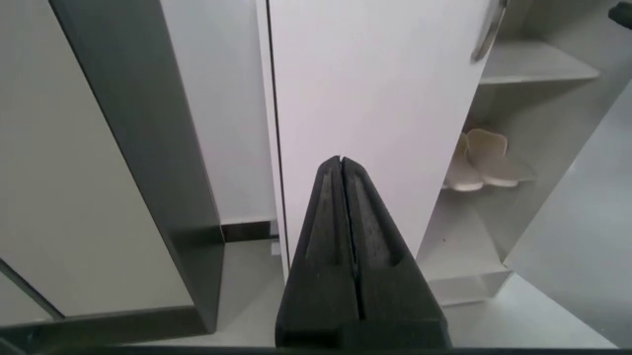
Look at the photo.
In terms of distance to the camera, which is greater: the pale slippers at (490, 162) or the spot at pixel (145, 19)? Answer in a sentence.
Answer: The pale slippers at (490, 162) are more distant.
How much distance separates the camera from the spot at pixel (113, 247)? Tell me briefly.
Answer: About 48.6 centimetres.
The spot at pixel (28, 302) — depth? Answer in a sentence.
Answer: It's 56.5 centimetres away.
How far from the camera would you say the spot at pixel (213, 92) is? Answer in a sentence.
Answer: Its depth is about 64.5 centimetres.
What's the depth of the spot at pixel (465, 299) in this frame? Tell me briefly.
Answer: 77.8 centimetres from the camera.
